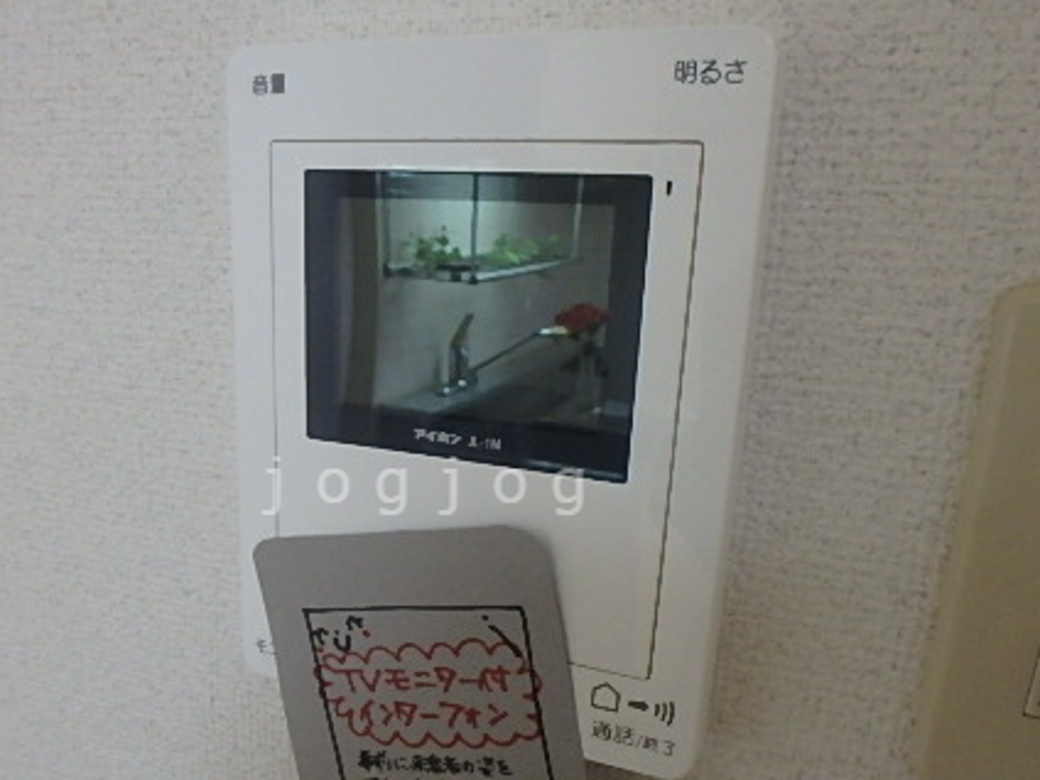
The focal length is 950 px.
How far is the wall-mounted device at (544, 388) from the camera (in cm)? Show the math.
Edges: (636, 28), (640, 776)
Physical size ≈ 19.4 cm
Apparent size = sqrt((640 - 636)^2 + (776 - 28)^2) = 748 px
Depth = focal length * physical size / apparent size = 950 * 19.4 / 748 = 24.6 cm
